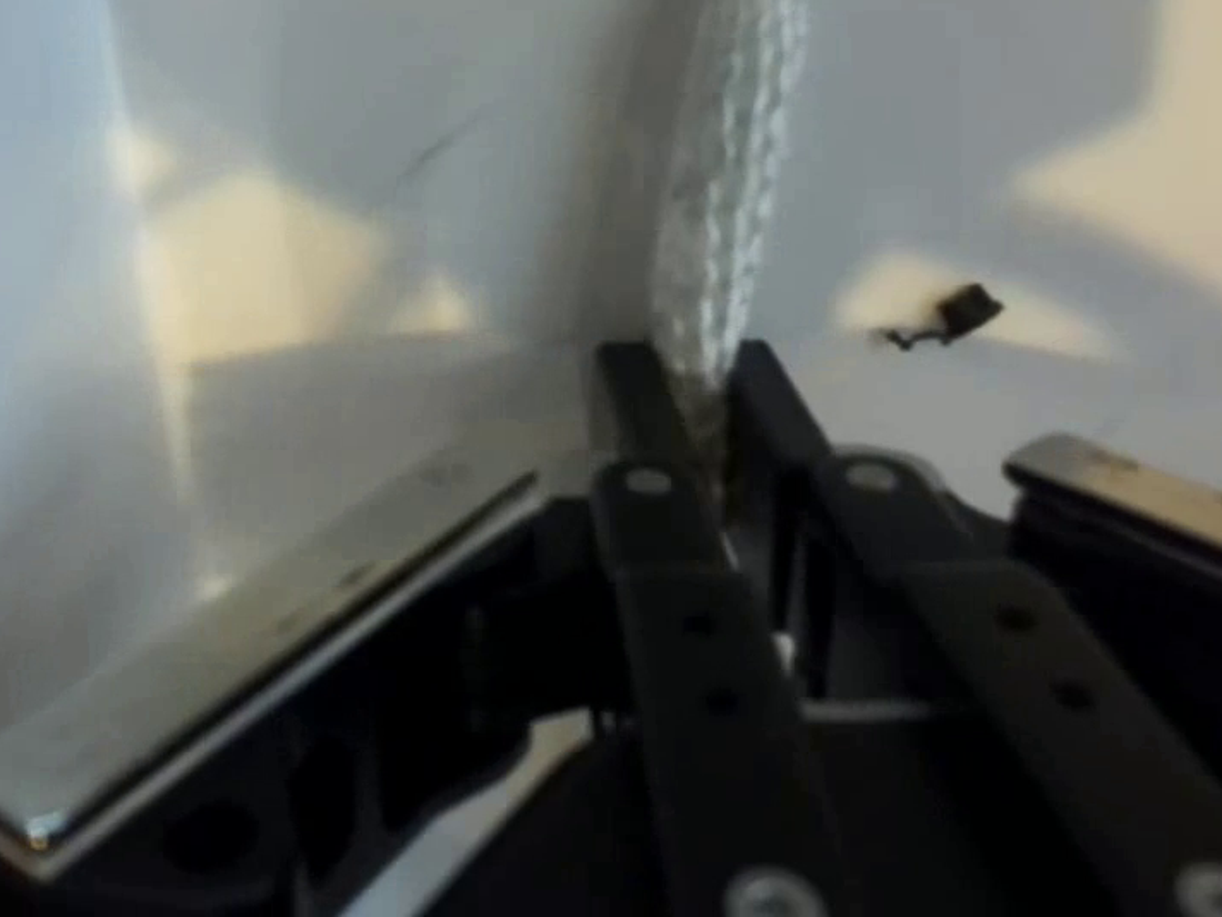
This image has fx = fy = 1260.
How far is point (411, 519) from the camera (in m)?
0.121
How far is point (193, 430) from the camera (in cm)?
18.1
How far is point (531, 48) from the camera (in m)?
0.169
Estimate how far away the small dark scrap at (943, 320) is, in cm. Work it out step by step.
True size ~ 1.5 cm
Opposite edges: (895, 346), (993, 295)
Size in the image = sqrt((993 - 895)**2 + (346 - 295)**2) = 110 px
Distance = focal length * true size / size in the image = 1260 * 1.5 / 110 = 17.2 cm
